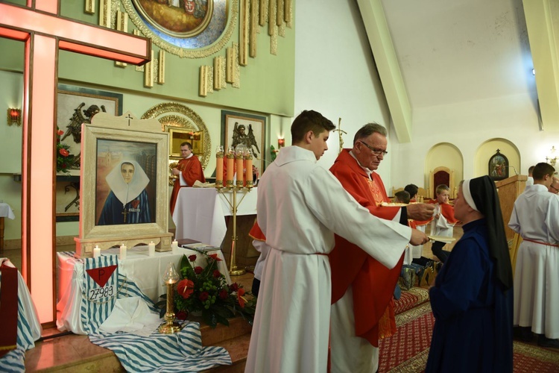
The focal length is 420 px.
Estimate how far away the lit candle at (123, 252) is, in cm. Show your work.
Edges: (123, 243), (122, 259)
Real span ≈ 13.0 cm
Span in the image = √((123 − 122)² + (259 − 243)²) = 16 px
Distance = focal length × real span ÷ span in the image = 420 × 13.0 ÷ 16 = 341.2 cm
